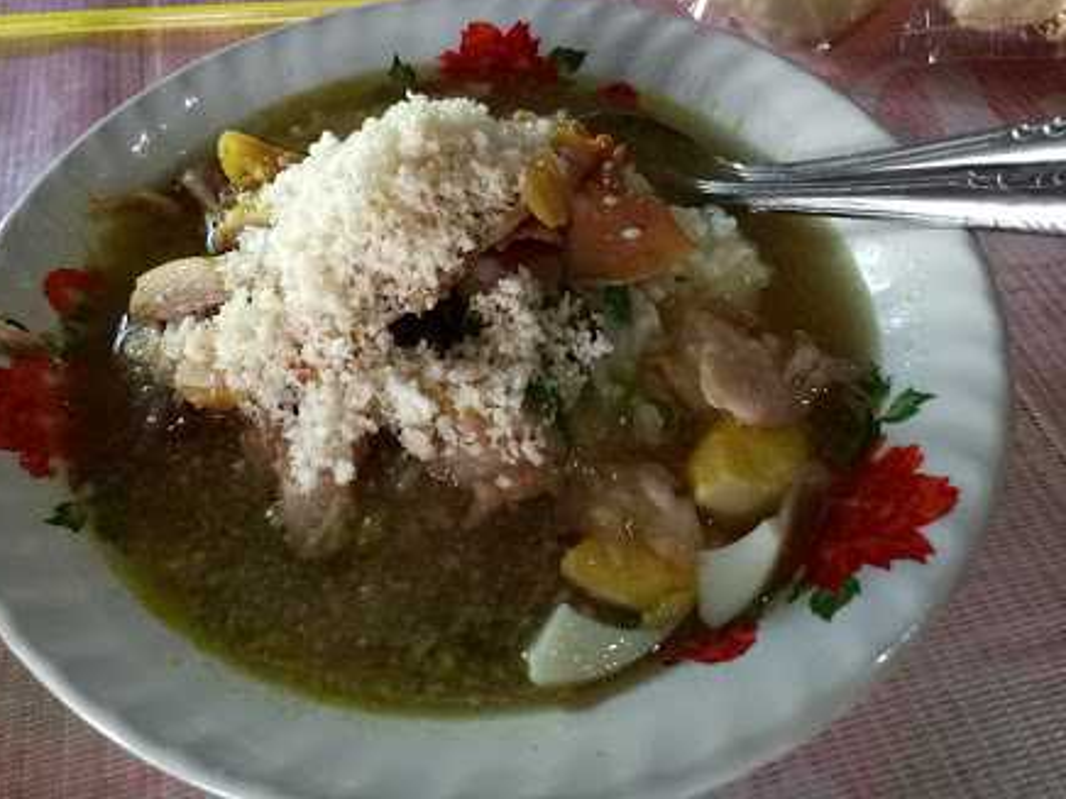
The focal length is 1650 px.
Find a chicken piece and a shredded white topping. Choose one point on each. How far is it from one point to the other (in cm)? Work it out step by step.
Chicken piece: at (749, 372), depth ≈ 30.8 cm
Shredded white topping: at (375, 277), depth ≈ 30.6 cm
Difference across the image ≈ 7.2 cm
Depth difference = 30.8 - 30.6 = 0.2 cm
Total distance = sqrt(difference across the image^2 + depth difference^2) = sqrt(7.2^2 + 0.2^2) = 7.2 cm
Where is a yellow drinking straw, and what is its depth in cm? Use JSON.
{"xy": [125, 20], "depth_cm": 43.7}
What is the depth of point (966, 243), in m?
0.301
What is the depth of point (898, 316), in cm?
31.1
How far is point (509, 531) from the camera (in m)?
0.302
